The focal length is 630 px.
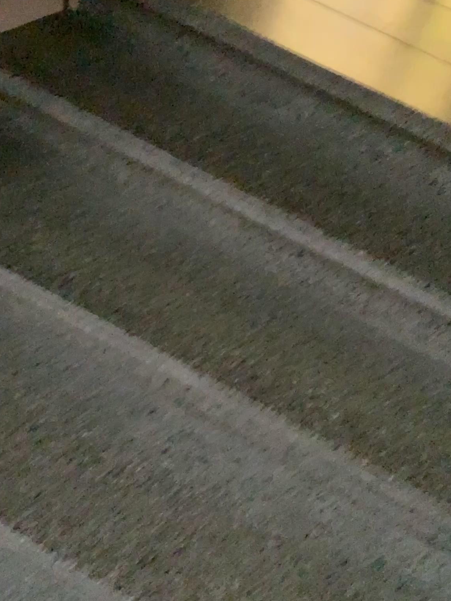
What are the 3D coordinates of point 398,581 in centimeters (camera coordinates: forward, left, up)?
(105, -29, -47)

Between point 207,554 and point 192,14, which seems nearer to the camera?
point 207,554

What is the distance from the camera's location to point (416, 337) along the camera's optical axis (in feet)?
4.00

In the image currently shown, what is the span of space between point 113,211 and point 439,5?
1.44 m

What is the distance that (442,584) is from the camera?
106 centimetres

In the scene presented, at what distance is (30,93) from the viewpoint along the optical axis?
1.23m

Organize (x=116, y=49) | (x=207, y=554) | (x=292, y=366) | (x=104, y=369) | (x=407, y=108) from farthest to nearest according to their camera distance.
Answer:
(x=116, y=49)
(x=407, y=108)
(x=104, y=369)
(x=292, y=366)
(x=207, y=554)

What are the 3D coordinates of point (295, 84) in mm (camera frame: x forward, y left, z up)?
(1319, -149, 457)

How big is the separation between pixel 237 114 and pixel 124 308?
56 cm

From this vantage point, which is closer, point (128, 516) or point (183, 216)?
point (128, 516)

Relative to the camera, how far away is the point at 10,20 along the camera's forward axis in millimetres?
2240

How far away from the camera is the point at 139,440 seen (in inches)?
43.5

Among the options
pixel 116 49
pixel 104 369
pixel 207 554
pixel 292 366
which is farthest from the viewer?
pixel 116 49

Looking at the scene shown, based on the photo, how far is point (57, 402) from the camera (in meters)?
1.11

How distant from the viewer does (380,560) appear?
3.51 ft

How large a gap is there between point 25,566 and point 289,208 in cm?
78

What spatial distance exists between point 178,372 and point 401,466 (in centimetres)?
40

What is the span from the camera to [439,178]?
4.37ft

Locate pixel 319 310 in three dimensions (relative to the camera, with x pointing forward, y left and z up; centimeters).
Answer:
(123, -18, -2)

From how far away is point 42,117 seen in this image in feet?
4.17

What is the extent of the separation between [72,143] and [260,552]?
2.80ft

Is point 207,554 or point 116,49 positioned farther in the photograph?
point 116,49

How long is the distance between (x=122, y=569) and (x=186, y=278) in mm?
518
